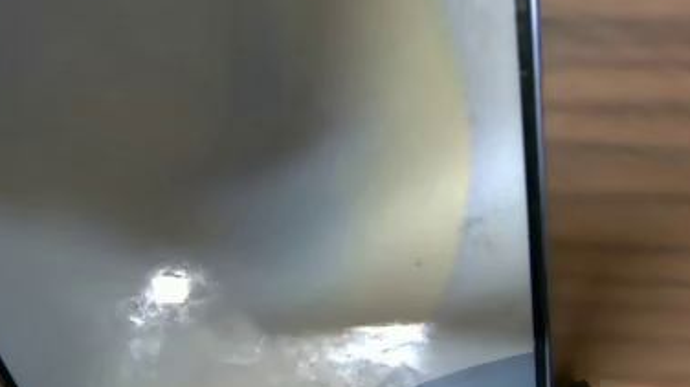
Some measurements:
Question: Distance between the spot at (347, 61) and the spot at (604, 331) please
1. 0.034 metres 2. 0.020 metres 3. 0.058 metres
Answer: 3.

Question: Camera-to-spot at (261, 156) range?
1. 0.137 metres 2. 0.077 metres
Answer: 2.

Question: From the spot at (109, 132), how far is the spot at (496, 173)?
1. 0.050 metres 2. 0.028 metres 3. 0.089 metres 4. 0.159 metres
Answer: 1.

Question: depth from camera for the spot at (496, 173)
1. 0.130 metres 2. 0.079 metres
Answer: 2.

Question: In three-dimensional space, how far apart are the spot at (2, 263) and the spot at (81, 90)?
1. 0.029 metres 2. 0.049 metres
Answer: 1.

Question: What depth does the camera see the spot at (347, 61) at?
1. 0.149 metres 2. 0.072 metres 3. 0.035 metres 4. 0.017 metres
Answer: 2.

Question: Work out how far the spot at (2, 263) is from the camera's viewpoint.
1. 0.033 metres 2. 0.021 metres 3. 0.052 metres 4. 0.081 metres
Answer: 4.

Question: Compare the depth of the spot at (81, 90) and the spot at (604, 331). Which is farther?
1. the spot at (81, 90) 2. the spot at (604, 331)
Answer: 2.

